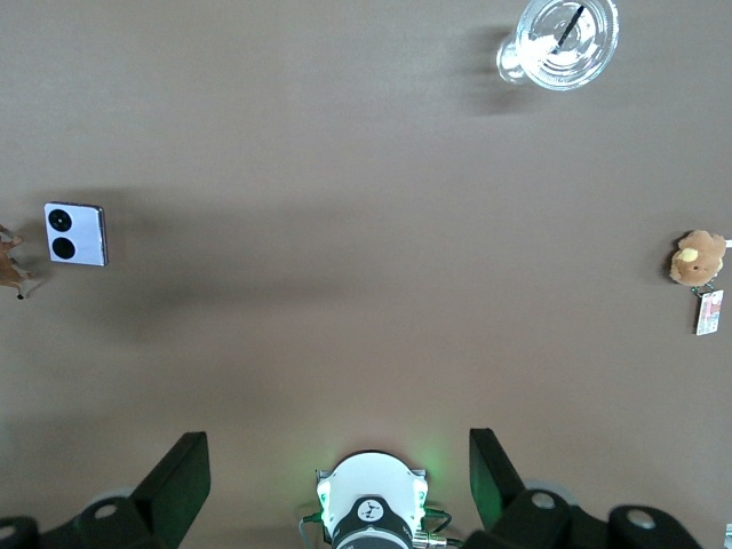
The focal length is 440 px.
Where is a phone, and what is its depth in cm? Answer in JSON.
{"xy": [74, 225], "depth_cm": 61.4}
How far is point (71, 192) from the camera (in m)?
0.61
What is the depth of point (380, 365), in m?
0.69
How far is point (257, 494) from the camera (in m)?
0.78
